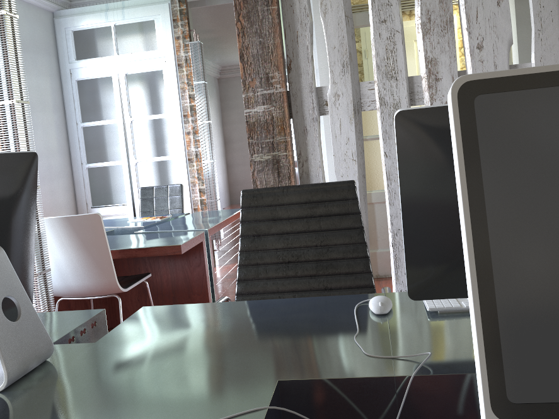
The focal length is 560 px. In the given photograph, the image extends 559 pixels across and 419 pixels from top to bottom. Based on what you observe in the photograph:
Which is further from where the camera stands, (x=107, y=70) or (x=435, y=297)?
(x=107, y=70)

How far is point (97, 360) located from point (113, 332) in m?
0.20

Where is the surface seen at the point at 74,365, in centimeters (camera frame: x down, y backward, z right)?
(34, -124, -45)

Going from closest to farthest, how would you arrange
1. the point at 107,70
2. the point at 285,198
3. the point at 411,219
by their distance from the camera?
1. the point at 411,219
2. the point at 285,198
3. the point at 107,70

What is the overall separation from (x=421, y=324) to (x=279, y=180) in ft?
3.69

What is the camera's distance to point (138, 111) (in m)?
6.06

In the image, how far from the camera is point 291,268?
1963 millimetres

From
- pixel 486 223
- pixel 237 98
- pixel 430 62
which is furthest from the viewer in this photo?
pixel 237 98

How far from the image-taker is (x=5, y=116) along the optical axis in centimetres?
251

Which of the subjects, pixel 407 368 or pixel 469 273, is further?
pixel 407 368

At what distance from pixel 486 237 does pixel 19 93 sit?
249cm

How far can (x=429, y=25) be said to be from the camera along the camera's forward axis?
85.1 inches

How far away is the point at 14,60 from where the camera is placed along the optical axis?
2501mm

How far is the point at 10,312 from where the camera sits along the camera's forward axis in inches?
53.3

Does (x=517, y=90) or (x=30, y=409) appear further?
(x=30, y=409)

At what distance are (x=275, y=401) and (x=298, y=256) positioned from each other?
97cm

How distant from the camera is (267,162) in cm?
228

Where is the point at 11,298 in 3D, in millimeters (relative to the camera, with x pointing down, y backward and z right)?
(193, -1225, -582)

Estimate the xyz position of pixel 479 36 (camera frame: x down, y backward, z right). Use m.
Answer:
(-0.67, -2.14, 0.78)

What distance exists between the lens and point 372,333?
1252 millimetres

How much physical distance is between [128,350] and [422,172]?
772 millimetres

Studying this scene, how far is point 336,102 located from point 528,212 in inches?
70.3

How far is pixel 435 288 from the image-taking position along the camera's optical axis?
3.94ft
